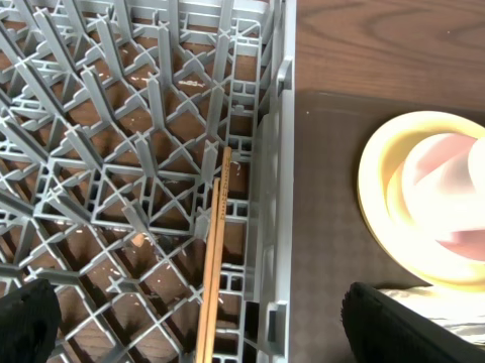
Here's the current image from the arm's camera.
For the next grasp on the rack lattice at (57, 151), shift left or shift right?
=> left
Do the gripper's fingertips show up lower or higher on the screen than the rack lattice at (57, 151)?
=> lower
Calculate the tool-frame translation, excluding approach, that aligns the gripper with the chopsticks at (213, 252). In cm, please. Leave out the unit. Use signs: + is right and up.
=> (1.2, -10.8)
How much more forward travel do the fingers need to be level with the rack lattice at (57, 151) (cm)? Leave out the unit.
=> 22.8
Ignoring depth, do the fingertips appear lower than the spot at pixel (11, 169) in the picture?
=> yes
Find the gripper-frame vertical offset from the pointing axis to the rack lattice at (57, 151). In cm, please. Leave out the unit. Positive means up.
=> -4.2
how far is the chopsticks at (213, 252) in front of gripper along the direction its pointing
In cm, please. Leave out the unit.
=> 15.9
